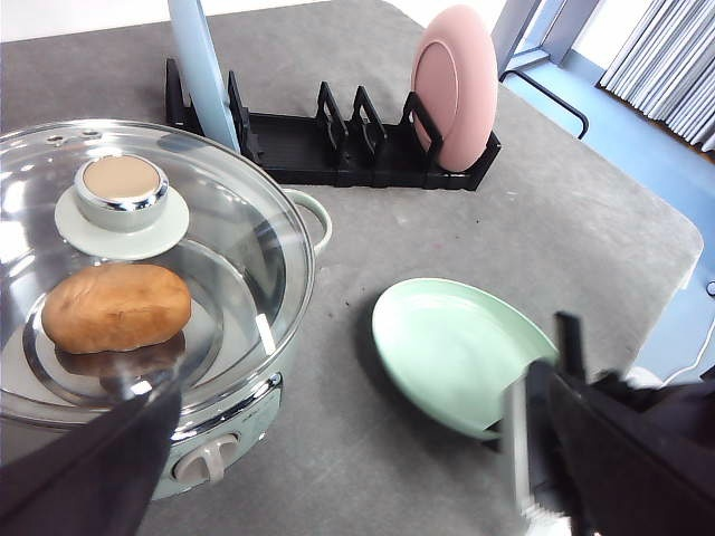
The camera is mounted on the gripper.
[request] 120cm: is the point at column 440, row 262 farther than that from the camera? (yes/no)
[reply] No.
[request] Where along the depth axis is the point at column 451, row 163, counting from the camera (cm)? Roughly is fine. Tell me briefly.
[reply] The camera is separated from the point at column 451, row 163 by 66cm.
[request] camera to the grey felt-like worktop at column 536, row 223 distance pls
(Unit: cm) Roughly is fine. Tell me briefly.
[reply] The grey felt-like worktop at column 536, row 223 lies at roughly 72cm from the camera.
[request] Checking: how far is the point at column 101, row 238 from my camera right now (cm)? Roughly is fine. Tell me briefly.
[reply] Along the camera's viewing axis, the point at column 101, row 238 is 28cm out.
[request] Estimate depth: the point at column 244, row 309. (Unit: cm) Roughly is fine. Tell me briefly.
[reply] The point at column 244, row 309 sits 42cm from the camera.
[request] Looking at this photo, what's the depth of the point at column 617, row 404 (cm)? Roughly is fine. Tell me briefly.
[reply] The distance between the lens and the point at column 617, row 404 is 9cm.
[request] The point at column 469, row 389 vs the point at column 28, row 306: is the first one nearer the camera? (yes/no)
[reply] No.
